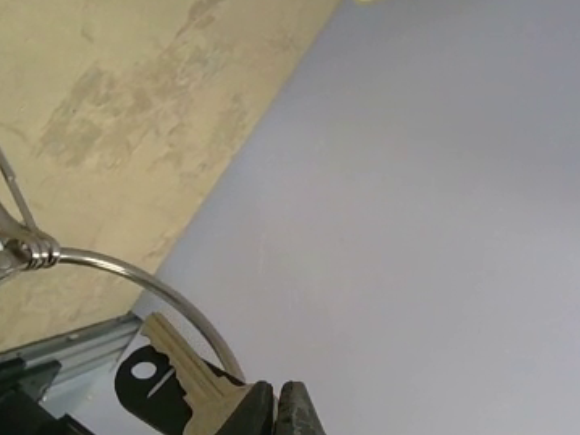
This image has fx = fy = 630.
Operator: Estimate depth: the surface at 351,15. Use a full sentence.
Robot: The distance from the camera to the surface at 351,15 is 853 mm.
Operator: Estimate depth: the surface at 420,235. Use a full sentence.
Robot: The distance from the camera to the surface at 420,235 is 830 mm.
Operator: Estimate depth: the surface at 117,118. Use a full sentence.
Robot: The distance from the camera to the surface at 117,118 is 535 mm.
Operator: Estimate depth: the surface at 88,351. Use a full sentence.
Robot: The distance from the camera to the surface at 88,351 is 813 mm.
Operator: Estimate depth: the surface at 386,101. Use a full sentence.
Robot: The distance from the camera to the surface at 386,101 is 842 mm.
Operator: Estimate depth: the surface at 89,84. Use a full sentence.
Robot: The distance from the camera to the surface at 89,84 is 475 mm.
